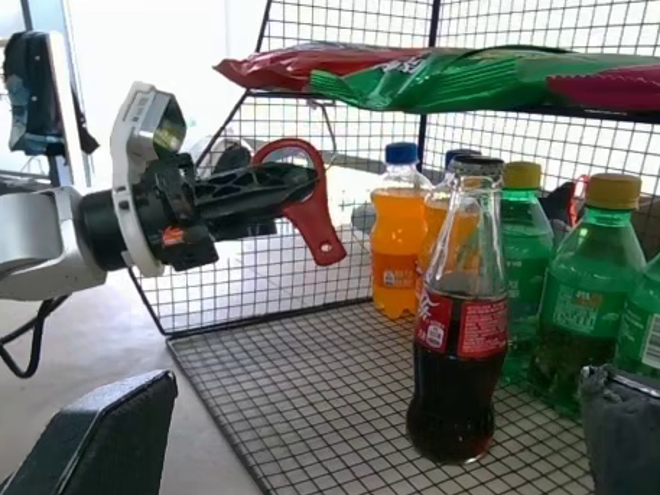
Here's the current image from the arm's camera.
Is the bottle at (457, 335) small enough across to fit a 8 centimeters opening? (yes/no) yes
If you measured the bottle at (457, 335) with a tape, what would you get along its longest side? 18.4 centimeters
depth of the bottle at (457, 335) 31.7 centimeters
